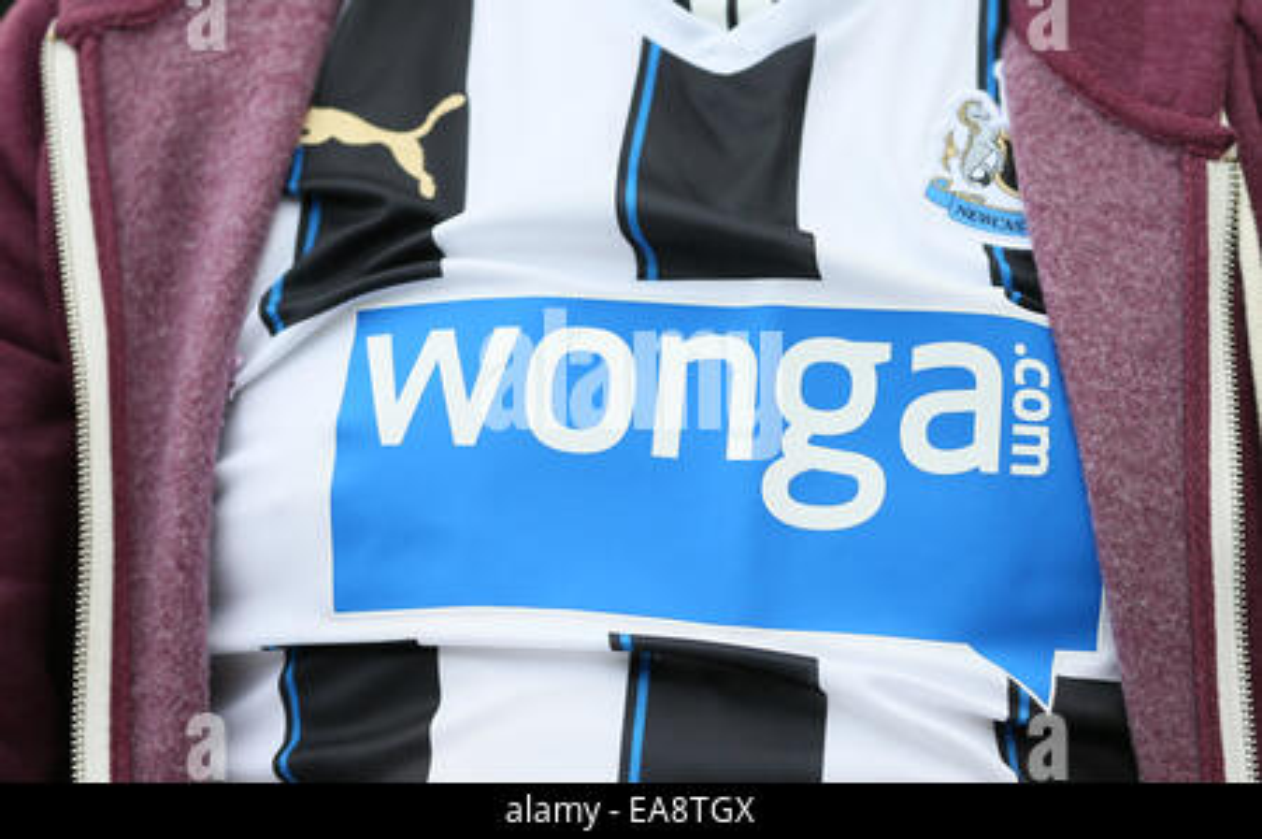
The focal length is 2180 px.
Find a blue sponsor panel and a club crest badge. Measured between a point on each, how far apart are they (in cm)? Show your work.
Blue sponsor panel: at (719, 472), depth ≈ 81.4 cm
Club crest badge: at (980, 175), depth ≈ 84.7 cm
Difference in the image plane ≈ 15.4 cm
Depth difference = 84.7 - 81.4 = 3.3 cm
Straight-line distance = √(difference in the image plane² + depth difference²) = √(15.4² + 3.3²) = 15.7 cm
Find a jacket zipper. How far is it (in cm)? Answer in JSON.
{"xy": [88, 411], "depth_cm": 83.0}
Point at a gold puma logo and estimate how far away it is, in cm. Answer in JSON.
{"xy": [377, 136], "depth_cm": 86.1}
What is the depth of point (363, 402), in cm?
82.5
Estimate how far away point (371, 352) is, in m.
0.832
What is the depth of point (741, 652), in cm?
79.7
